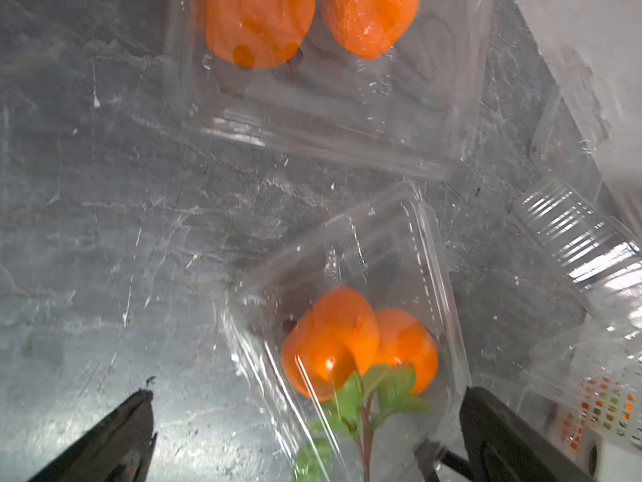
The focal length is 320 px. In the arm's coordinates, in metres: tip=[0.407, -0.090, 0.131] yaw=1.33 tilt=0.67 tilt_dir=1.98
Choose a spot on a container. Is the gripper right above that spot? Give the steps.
Container: at (388, 112)
Where the gripper would land: (211, 308)
Error right in the image ≈ 0.137 m
Error up in the image ≈ 0.125 m
Image right, in the arm's axes = (cos(yaw), sin(yaw)) = (cos(1.33), sin(1.33)) = (0.238, 0.971)
Image up, in the arm's axes = (-sin(yaw), cos(yaw)) = (-0.971, 0.238)
Move = error right · image right + error up · image up = 0.137 · (0.238, 0.971) + 0.125 · (-0.971, 0.238) = (-0.089, 0.163) m
New position = tip + move = (0.407, -0.090) + (-0.089, 0.163) = (0.318, 0.073) m
Distance to move = √((-0.089)² + 0.163²) = 0.186 m
Lined up (within 0.02 m)? 0.186 ≥ 0.02, so no
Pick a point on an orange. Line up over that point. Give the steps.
Orange: at (259, 6)
Where the gripper would land: (211, 308)
Error right in the image ≈ 0.012 m
Error up in the image ≈ 0.140 m
Image right, in the arm's axes = (cos(yaw), sin(yaw)) = (cos(1.33), sin(1.33)) = (0.238, 0.971)
Image up, in the arm's axes = (-sin(yaw), cos(yaw)) = (-0.971, 0.238)
Move = error right · image right + error up · image up = 0.012 · (0.238, 0.971) + 0.140 · (-0.971, 0.238) = (-0.133, 0.045) m
New position = tip + move = (0.407, -0.090) + (-0.133, 0.045) = (0.274, -0.045) m
Distance to move = √((-0.133)² + 0.045²) = 0.140 m
Lined up before the move (within 0.02 m)? 0.140 ≥ 0.02, so no
